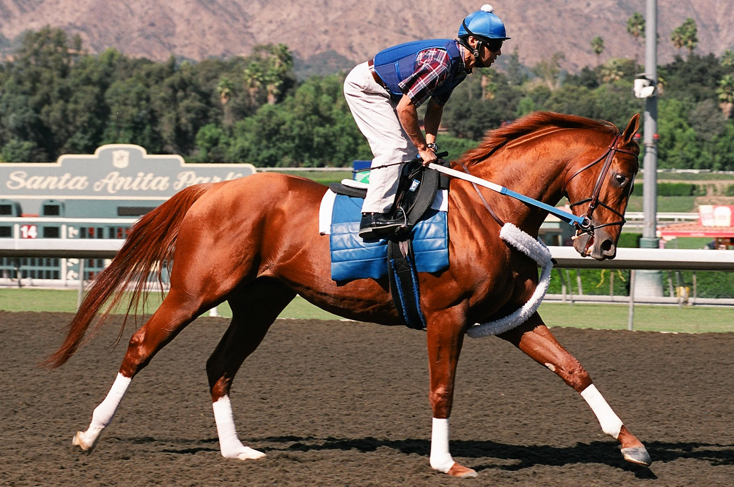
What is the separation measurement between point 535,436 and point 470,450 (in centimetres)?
52

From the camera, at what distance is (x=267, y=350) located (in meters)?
8.34

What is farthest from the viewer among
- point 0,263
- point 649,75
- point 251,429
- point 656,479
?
point 0,263

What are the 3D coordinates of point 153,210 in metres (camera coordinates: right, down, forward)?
(-1.24, -0.19, 5.42)

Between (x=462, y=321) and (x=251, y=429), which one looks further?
(x=251, y=429)

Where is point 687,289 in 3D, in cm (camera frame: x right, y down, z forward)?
(397, 57, 1167)

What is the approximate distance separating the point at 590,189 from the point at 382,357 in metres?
3.64

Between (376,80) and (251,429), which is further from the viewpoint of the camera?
(251,429)

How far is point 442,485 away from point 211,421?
1.87 metres

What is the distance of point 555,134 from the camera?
16.2 feet

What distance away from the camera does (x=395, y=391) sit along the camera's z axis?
6749 mm

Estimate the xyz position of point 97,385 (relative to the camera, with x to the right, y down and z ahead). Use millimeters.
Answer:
(-1973, 1036, 6835)

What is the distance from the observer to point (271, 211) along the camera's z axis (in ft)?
16.6

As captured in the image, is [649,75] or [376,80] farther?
[649,75]

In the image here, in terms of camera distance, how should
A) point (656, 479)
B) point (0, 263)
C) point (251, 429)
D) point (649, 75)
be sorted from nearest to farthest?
point (656, 479)
point (251, 429)
point (649, 75)
point (0, 263)

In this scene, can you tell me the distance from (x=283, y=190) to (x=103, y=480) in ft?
5.75

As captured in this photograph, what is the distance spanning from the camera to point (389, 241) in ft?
15.5

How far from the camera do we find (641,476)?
466cm

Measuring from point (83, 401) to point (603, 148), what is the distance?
3.81m

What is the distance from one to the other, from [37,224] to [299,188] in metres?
12.2

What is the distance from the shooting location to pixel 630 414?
6.15 m

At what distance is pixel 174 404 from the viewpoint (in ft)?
20.6

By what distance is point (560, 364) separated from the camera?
4.75m
